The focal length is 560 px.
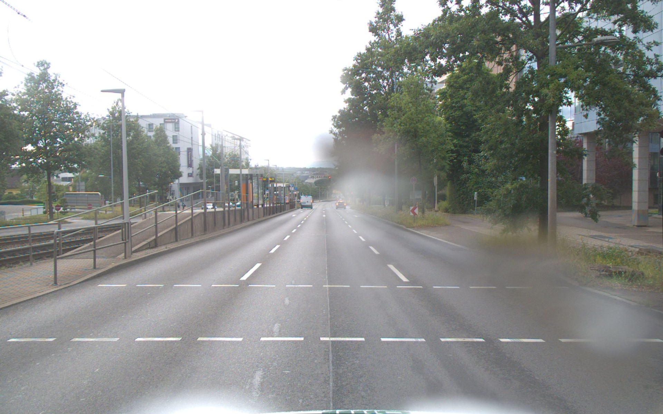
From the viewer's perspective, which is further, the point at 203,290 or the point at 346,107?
the point at 346,107

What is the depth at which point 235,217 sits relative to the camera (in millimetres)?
32574

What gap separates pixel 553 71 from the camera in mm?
13003

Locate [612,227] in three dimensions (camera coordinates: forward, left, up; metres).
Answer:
(34.18, -16.91, -1.41)

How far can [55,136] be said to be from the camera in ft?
164

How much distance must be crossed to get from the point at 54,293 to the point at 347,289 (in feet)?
16.5

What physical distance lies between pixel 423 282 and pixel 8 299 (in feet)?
23.8

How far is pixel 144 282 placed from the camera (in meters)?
10.8

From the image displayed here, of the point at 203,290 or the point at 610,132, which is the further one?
the point at 610,132

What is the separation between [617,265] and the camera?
11444 mm

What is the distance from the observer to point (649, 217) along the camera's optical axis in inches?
1606

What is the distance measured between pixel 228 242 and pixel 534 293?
45.8 ft

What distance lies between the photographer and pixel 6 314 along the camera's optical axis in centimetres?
775

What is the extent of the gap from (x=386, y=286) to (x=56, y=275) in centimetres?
675

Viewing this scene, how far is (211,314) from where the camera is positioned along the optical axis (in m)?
7.75

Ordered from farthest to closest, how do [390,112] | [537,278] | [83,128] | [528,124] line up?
[83,128], [390,112], [528,124], [537,278]

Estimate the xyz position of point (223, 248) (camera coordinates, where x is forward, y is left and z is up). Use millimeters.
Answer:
(18475, 3747, -1427)

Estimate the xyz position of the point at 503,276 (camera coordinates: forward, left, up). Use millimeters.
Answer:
(12005, -3594, -1500)

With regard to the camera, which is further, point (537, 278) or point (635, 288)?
point (537, 278)

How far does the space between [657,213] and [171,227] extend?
38980 mm

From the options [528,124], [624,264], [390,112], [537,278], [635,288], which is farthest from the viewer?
[390,112]

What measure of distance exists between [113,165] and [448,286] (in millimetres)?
67839

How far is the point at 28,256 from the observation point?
1562 centimetres
